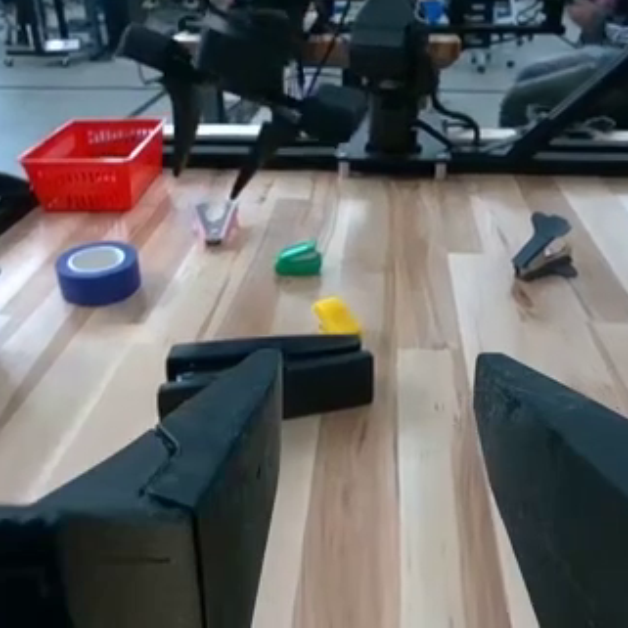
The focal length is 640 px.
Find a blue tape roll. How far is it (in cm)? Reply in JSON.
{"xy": [98, 267], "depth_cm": 48.1}
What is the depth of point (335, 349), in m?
0.38
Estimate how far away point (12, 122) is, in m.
3.82
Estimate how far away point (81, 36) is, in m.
5.13
